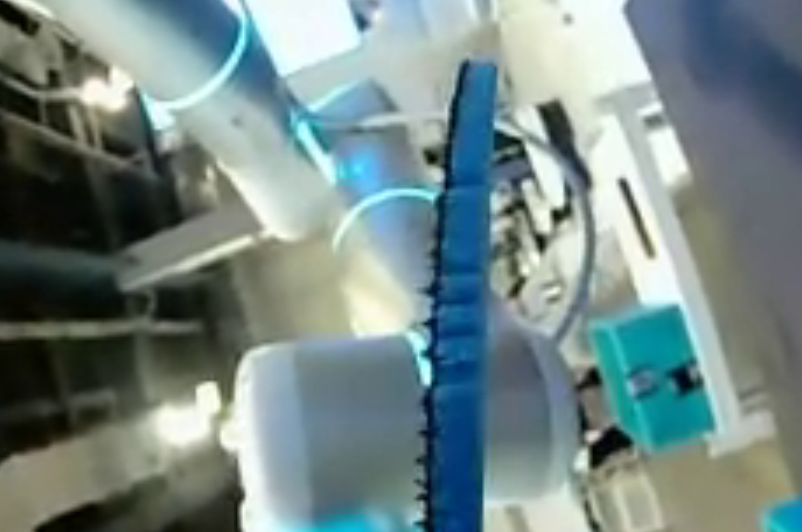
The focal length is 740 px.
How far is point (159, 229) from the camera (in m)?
6.913
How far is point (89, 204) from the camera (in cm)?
584.5
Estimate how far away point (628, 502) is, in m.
6.902
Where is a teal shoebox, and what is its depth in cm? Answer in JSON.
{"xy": [646, 351], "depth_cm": 152.5}
